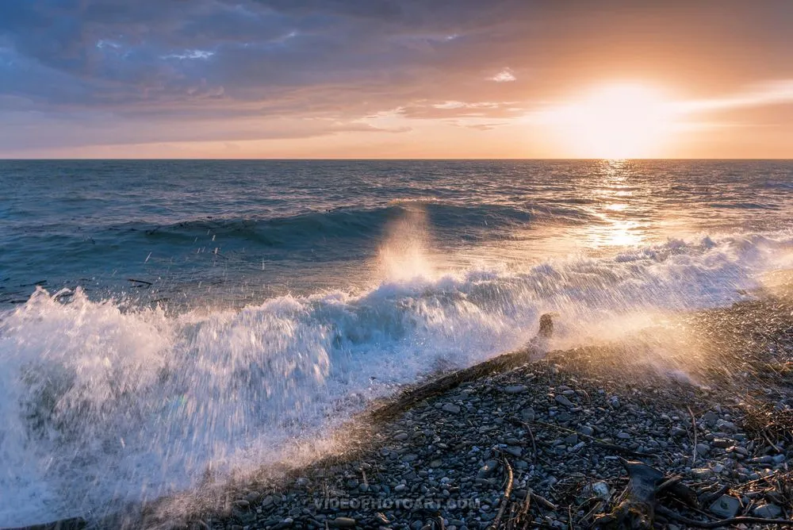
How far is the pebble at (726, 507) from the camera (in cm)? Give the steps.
Opposite edges: (709, 506), (740, 506)
Real size: about 26.2 cm
Apparent size = 740 - 709 = 31 px
Focal length: about 450 px
Depth = focal length * real size / apparent size = 450 * 26.2 / 31 = 380.3 cm
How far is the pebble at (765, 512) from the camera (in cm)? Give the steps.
Opposite edges: (751, 511), (781, 511)
Real size: about 24.6 cm
Apparent size = 781 - 751 = 30 px
Depth = focal length * real size / apparent size = 450 * 24.6 / 30 = 369.0 cm
